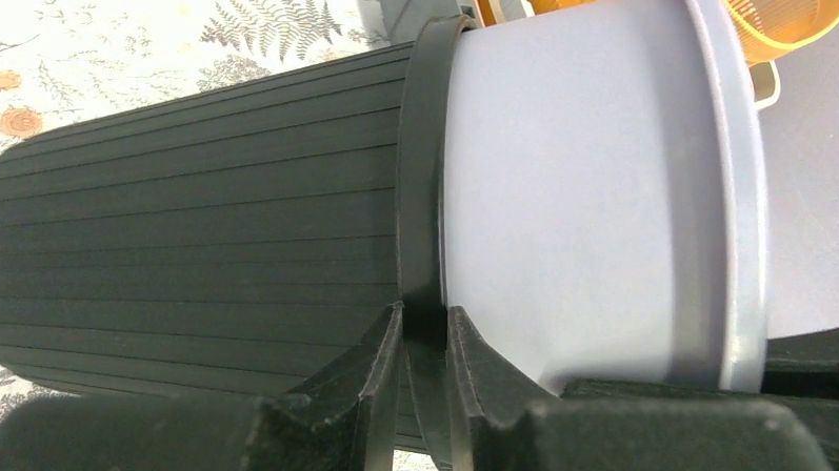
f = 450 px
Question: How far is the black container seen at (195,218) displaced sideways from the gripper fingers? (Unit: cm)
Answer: left: 9.5

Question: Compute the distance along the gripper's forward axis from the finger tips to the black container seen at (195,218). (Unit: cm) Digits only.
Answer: 4.9

